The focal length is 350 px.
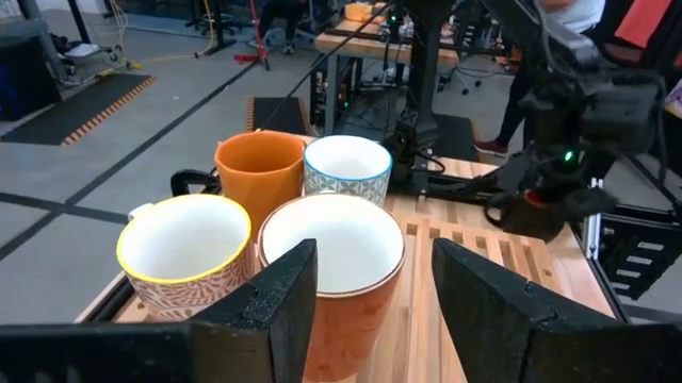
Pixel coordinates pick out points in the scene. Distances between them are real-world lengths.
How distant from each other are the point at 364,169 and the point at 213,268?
17.5 cm

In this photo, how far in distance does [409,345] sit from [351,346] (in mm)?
125

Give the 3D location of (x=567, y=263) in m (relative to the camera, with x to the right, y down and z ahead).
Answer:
(0.288, 0.088, 0.441)

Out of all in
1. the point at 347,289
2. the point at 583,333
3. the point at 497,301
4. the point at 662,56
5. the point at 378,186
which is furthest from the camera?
the point at 662,56

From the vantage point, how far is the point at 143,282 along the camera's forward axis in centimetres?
20.2

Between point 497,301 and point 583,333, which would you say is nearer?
point 583,333

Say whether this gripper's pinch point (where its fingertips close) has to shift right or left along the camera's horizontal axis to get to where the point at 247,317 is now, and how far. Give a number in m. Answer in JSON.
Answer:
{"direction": "left", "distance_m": 0.027}

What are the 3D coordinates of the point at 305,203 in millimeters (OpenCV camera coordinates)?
(-28, 6, 245)

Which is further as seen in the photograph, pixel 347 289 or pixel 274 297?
pixel 347 289

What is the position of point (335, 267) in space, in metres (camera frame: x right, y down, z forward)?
(-0.005, 0.043, 0.204)

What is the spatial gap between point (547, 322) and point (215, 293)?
203mm

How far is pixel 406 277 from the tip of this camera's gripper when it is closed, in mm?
317

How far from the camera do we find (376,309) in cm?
21.2

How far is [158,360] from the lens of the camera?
0.117 feet

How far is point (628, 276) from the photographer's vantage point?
2.484ft

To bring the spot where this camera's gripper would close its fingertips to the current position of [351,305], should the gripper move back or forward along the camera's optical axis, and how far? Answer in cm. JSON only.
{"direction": "forward", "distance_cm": 8.6}

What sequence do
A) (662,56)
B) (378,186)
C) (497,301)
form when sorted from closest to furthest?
(497,301), (378,186), (662,56)

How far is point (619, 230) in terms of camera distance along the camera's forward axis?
70.6cm

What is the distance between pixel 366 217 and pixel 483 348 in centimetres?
16.5

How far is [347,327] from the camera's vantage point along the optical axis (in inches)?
8.24

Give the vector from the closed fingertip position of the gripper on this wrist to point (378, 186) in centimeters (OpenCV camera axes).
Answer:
(2.1, -2.7, 20.4)

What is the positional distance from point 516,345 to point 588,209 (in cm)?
43.7

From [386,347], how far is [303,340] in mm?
268

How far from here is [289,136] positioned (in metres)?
0.379

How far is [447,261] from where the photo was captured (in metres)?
0.093

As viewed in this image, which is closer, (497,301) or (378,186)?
(497,301)

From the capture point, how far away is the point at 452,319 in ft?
0.298
